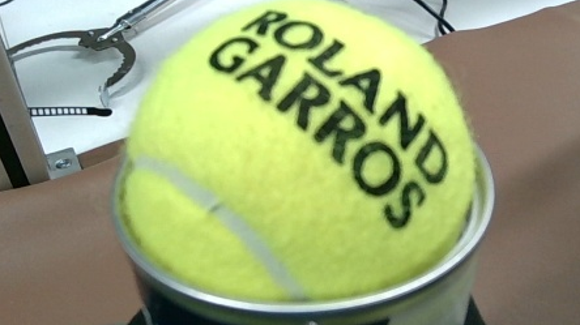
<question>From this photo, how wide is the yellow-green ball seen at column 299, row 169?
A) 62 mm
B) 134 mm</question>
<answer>A) 62 mm</answer>
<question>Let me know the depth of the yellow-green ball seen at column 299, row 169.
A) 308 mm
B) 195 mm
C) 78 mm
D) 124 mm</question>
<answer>C) 78 mm</answer>
